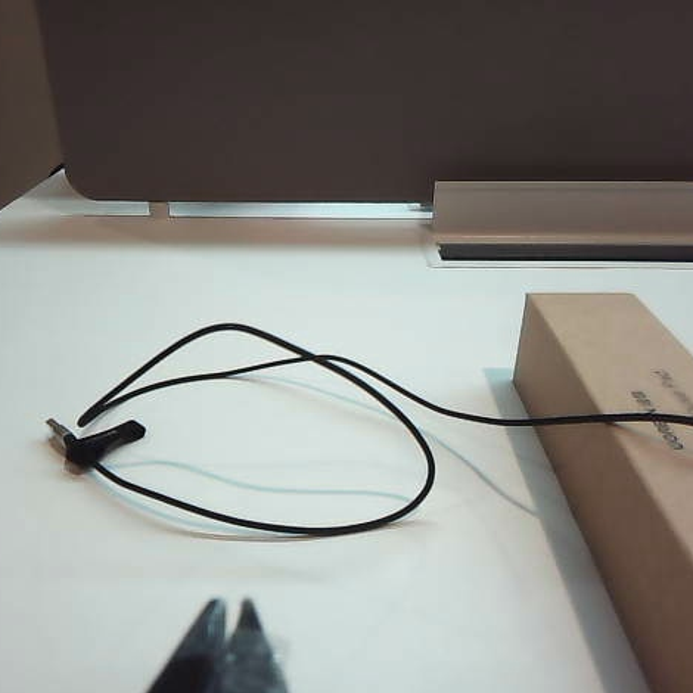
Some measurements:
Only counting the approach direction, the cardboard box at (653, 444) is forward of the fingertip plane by 167 millimeters.
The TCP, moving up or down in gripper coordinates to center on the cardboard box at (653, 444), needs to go 91 millimeters down.
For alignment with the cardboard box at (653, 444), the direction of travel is right.
